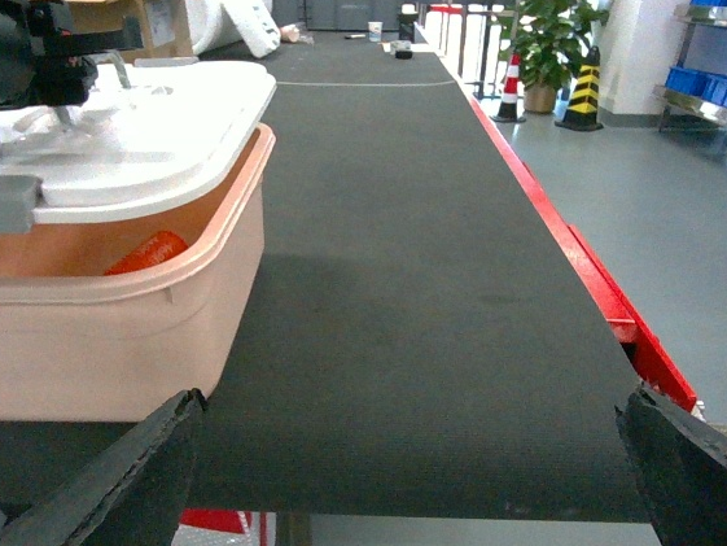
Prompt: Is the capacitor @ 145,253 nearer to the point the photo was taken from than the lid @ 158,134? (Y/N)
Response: N

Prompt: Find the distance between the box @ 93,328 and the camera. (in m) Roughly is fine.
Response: Looks like 0.31 m.

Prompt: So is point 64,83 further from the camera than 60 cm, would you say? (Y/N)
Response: N

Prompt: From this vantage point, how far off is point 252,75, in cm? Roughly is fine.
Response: Roughly 48 cm.

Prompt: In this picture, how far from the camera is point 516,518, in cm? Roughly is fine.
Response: Depth: 38 cm.

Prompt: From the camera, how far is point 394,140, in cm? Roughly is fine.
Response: Approximately 105 cm.

